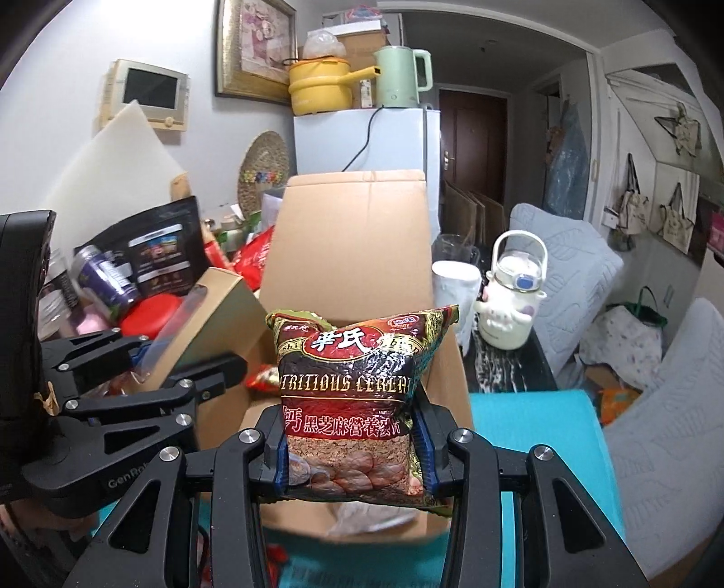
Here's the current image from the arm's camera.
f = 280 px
The estimated depth of the gold box near 212,312 from the camera is 0.134m.
The distance between the camera and the white kettle-shaped bottle near 511,299 comes out to 0.375m.
The nearer to the camera, of the spot at 300,347 and the teal mat near 529,421, is the spot at 300,347.
Measured from the camera, the white cup near 454,290 is 0.394m away.
The depth of the cardboard box near 353,235 is 0.374m.
